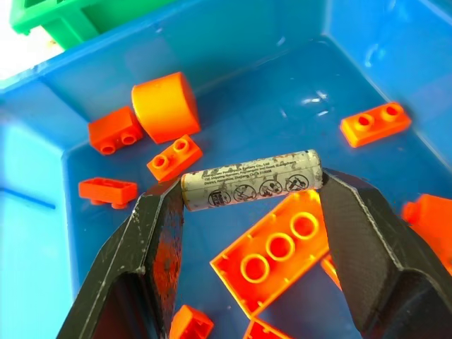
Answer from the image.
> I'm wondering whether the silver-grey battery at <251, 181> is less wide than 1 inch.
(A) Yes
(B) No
A
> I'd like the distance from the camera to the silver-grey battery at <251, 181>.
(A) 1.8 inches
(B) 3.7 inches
B
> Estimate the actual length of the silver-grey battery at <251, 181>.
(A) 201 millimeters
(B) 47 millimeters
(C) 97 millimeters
B
